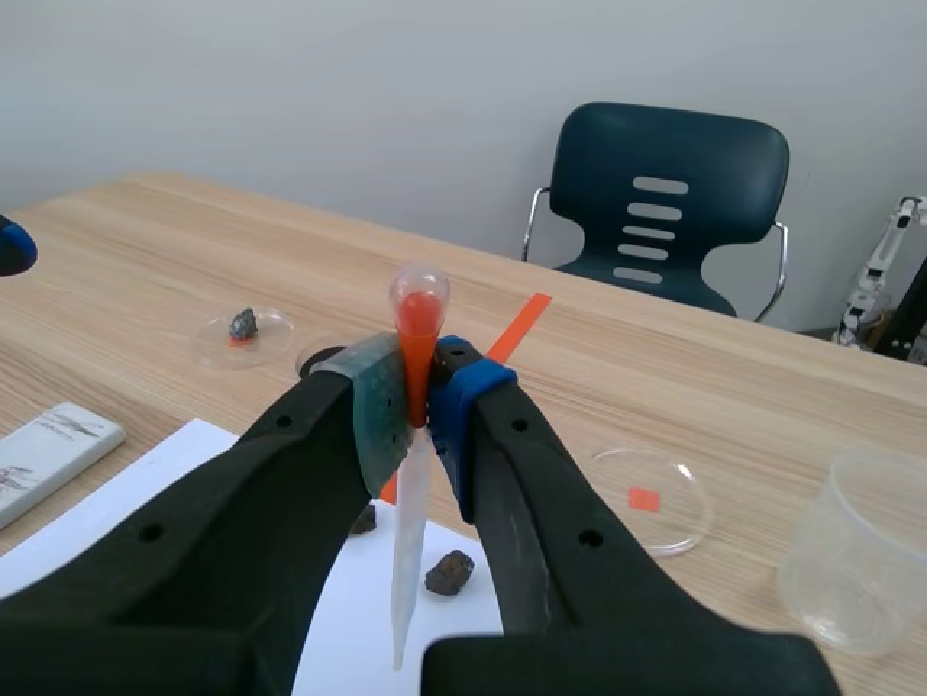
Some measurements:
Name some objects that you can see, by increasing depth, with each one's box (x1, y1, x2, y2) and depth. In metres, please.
clear plastic cup: [778, 450, 927, 655], 0.288 m
white paper sheet: [0, 419, 501, 696], 0.301 m
dark rock: [424, 550, 475, 596], 0.320 m
dark rock: [351, 503, 377, 535], 0.358 m
orange tape strip: [379, 473, 397, 505], 0.388 m
clear petri dish: [592, 447, 713, 557], 0.396 m
orange tape strip: [629, 487, 660, 512], 0.396 m
clear petri dish: [190, 307, 294, 371], 0.517 m
dark rock: [229, 307, 258, 341], 0.522 m
orange tape strip: [487, 293, 552, 362], 0.541 m
dark blue chair: [523, 103, 789, 322], 1.163 m

